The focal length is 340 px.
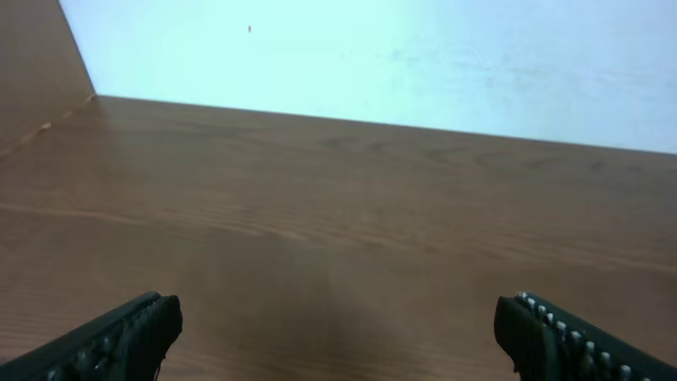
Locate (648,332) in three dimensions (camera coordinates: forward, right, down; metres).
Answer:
(0.405, 0.366, 0.169)

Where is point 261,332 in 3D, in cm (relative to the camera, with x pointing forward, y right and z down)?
(36.7, -8.5, 15.2)

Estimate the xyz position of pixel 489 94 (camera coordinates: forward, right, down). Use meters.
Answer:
(0.691, 0.299, -0.194)

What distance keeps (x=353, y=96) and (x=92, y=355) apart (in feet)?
2.255

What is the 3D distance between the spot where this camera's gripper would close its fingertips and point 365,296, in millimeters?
331

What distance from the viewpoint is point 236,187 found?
543 mm

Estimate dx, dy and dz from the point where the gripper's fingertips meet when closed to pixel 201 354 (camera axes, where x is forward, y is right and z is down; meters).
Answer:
(0.250, -0.141, 0.132)

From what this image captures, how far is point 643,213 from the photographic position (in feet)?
1.897

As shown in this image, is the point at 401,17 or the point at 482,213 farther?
the point at 401,17

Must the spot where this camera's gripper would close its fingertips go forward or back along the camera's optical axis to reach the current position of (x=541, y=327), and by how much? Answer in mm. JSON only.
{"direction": "back", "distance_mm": 20}

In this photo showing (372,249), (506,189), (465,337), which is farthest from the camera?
(506,189)

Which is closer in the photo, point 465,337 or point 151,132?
point 465,337

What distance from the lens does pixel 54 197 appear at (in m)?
0.495

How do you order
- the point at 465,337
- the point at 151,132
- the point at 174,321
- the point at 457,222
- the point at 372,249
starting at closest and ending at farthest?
the point at 174,321
the point at 465,337
the point at 372,249
the point at 457,222
the point at 151,132

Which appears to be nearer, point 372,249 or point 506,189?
point 372,249

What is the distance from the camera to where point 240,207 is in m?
0.511

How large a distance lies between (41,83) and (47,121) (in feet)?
0.221

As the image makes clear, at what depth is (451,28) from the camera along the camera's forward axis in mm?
616

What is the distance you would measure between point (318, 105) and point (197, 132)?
248 millimetres

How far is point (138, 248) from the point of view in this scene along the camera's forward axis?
0.438 metres

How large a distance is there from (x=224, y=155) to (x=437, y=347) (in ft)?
1.493

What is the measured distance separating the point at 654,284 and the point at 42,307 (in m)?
0.754

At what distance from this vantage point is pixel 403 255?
466 millimetres

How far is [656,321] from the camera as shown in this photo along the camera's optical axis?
0.418 metres

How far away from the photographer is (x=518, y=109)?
70.8cm

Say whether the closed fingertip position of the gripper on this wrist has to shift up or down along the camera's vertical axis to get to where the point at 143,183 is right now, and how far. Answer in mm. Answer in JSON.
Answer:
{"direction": "up", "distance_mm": 45}

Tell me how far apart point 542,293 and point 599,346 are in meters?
0.437
